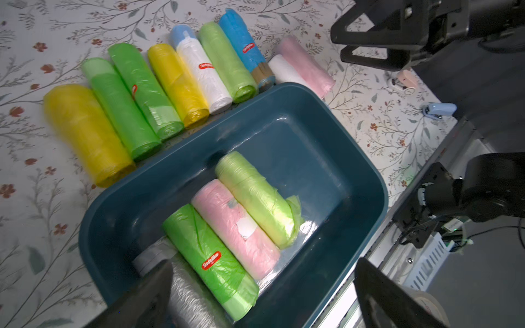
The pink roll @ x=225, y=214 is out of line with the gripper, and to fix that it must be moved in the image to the right.
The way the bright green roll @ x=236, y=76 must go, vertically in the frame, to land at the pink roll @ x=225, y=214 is down.
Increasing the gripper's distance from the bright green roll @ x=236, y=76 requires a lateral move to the right.
